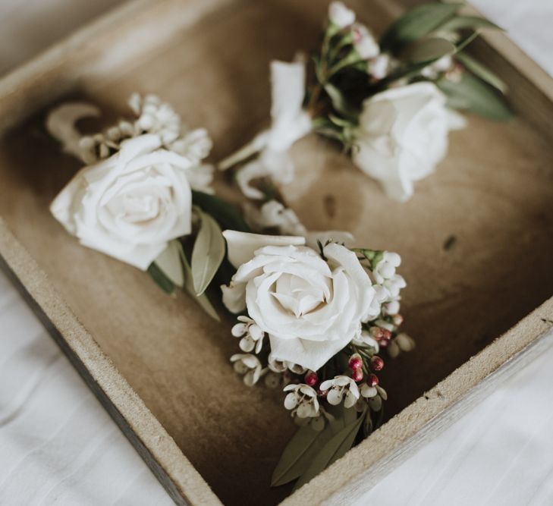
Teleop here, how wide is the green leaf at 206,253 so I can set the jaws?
0.012 metres or so.

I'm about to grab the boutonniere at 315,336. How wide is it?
About 0.059 metres.

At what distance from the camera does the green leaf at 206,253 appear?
It's roughly 0.334 metres from the lens.

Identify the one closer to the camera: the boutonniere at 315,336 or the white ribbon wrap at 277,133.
Going with the boutonniere.

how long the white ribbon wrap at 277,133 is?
Somewhere around 0.059 metres.

